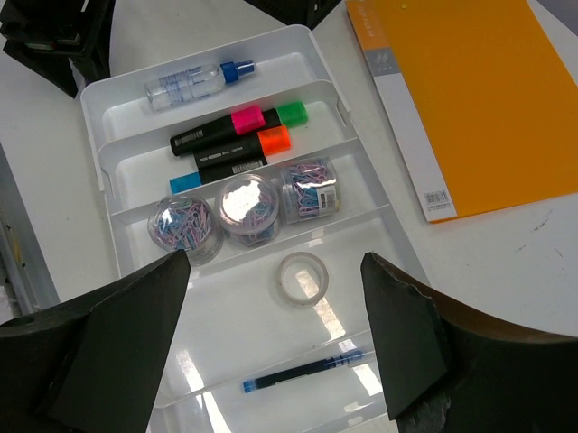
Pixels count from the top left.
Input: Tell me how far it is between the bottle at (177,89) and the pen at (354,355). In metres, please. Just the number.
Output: 0.343
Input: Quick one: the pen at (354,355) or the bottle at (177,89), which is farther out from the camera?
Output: bottle
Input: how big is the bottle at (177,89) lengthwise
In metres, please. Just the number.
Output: 0.129
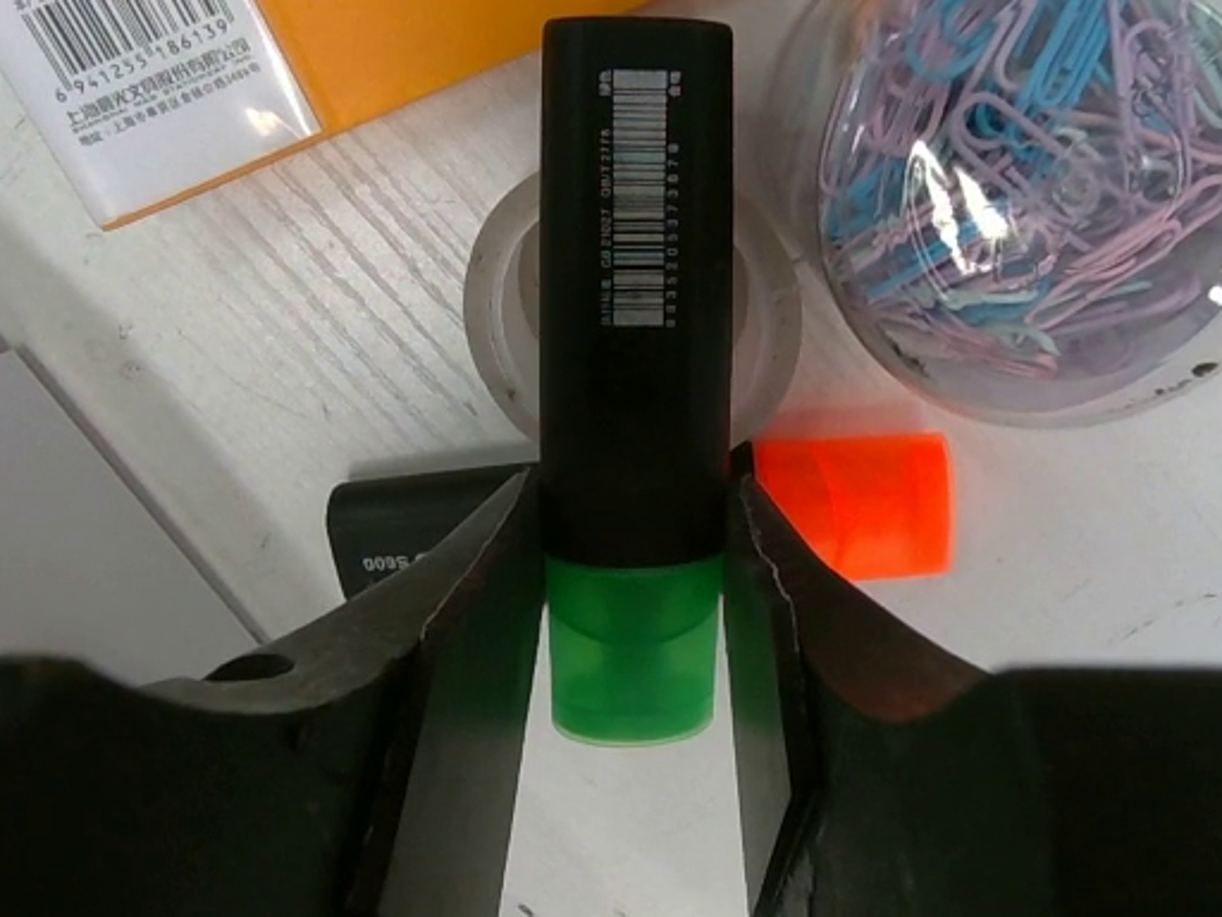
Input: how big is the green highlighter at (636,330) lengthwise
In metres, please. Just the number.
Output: 0.102
